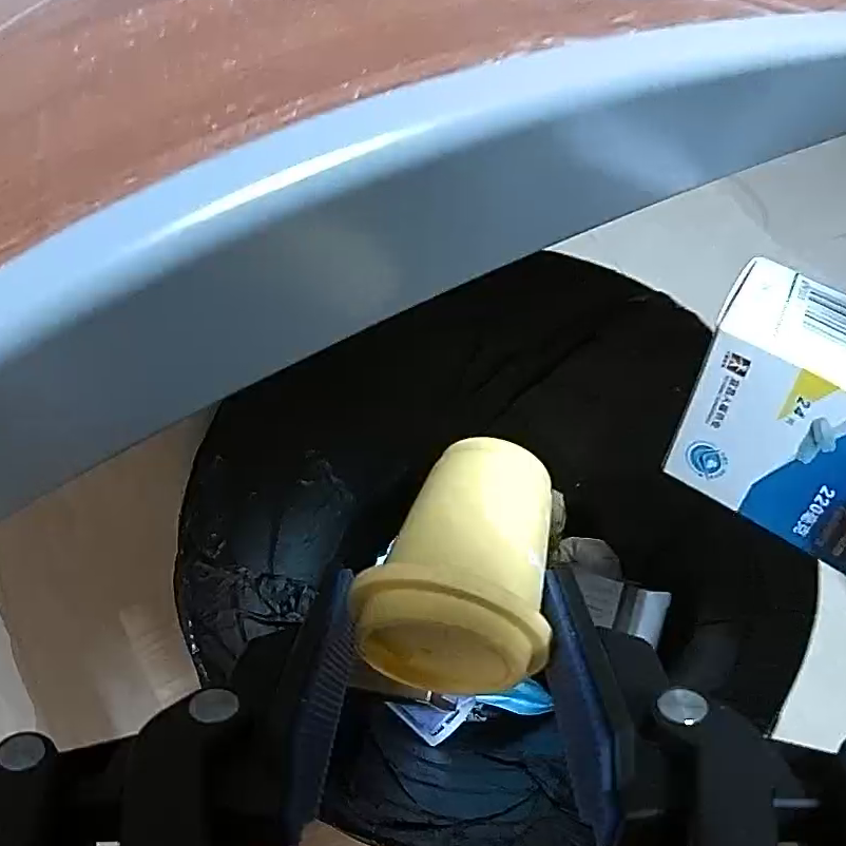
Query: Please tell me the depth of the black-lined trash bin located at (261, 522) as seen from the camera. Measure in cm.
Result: The depth is 24.1 centimeters.
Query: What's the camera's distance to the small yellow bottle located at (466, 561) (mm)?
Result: 104 millimeters, roughly.
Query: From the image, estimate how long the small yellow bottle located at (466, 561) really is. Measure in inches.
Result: Around 1.9 inches long.
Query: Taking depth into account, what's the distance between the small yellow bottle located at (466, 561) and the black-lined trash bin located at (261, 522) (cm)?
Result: Roughly 15.7 centimeters.
